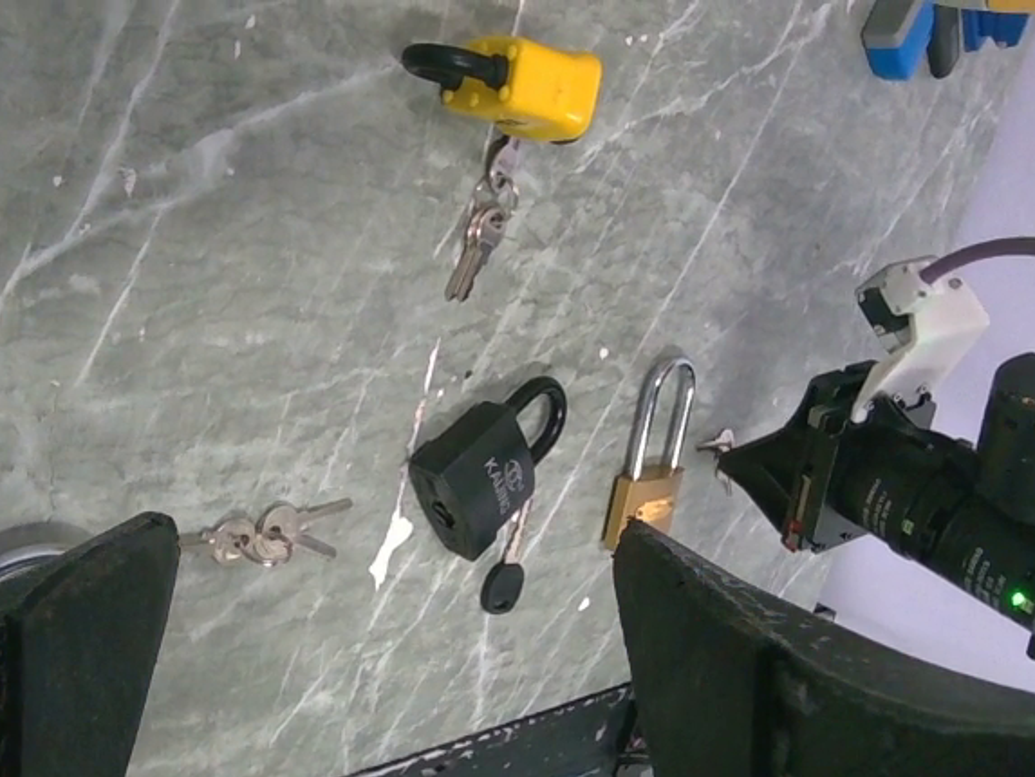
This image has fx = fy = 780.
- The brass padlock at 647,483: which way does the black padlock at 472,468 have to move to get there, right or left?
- right
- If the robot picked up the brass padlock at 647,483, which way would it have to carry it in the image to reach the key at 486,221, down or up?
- up
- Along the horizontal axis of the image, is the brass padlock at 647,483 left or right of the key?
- right
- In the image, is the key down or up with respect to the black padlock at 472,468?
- up
